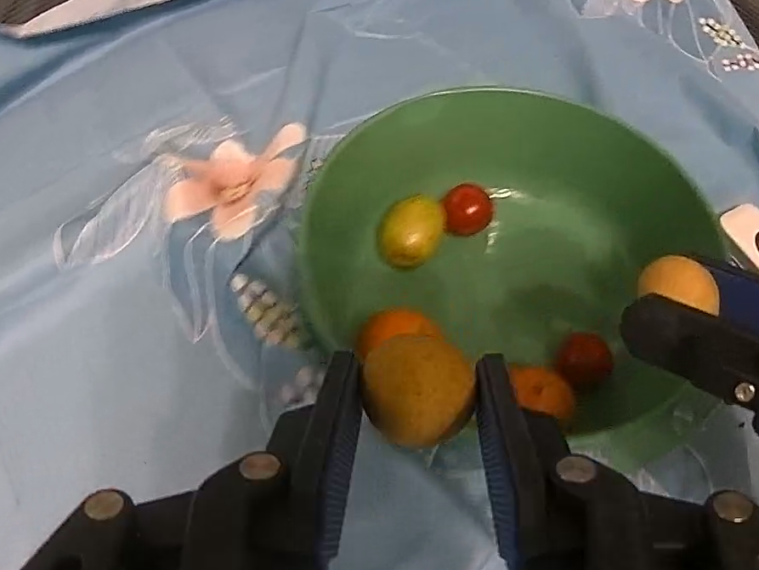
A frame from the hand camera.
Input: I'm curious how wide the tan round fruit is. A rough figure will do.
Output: Approximately 24 mm.
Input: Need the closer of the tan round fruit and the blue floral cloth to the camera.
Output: The tan round fruit is closer.
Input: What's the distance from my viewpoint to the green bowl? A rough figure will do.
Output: That's 296 mm.
